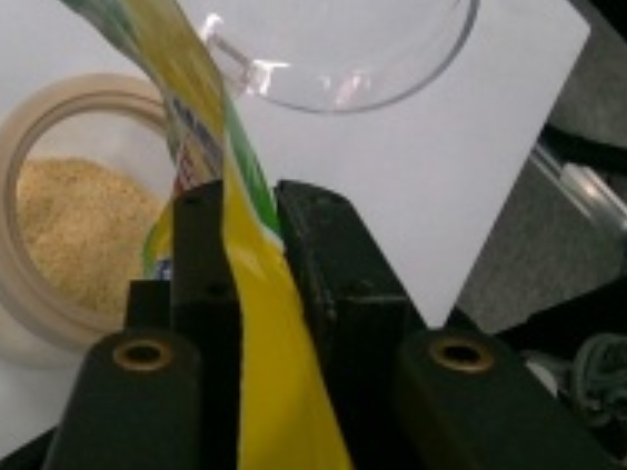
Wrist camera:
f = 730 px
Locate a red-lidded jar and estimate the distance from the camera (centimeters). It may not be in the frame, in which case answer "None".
None

I want to know how far the jar near <51, 225> is from the camera. It may not be in the frame, in which case answer "None".
23.5 cm

Tell me the distance from the camera to the spot at <451, 111>.
40.6 cm

